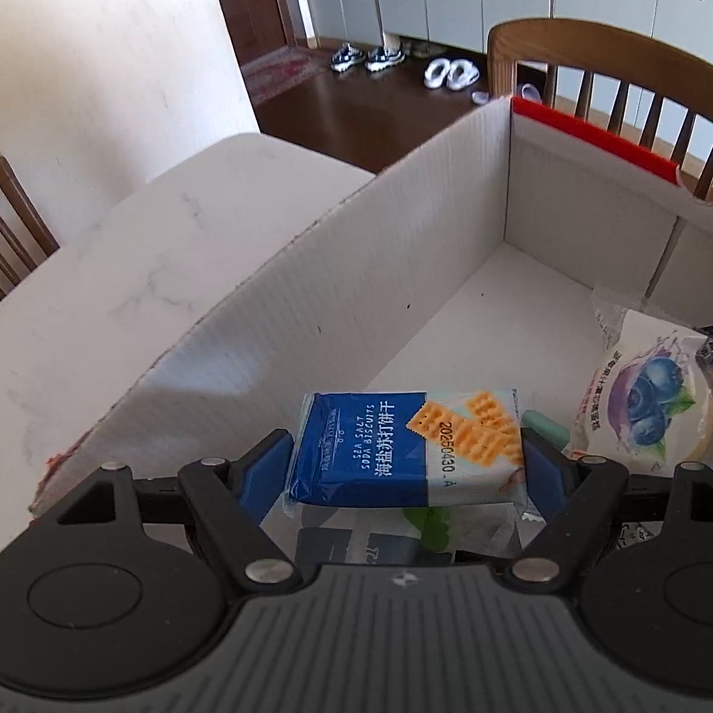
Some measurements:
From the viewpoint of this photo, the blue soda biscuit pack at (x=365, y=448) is 5.3 inches away.
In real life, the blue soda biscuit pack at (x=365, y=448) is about 2.8 inches long.
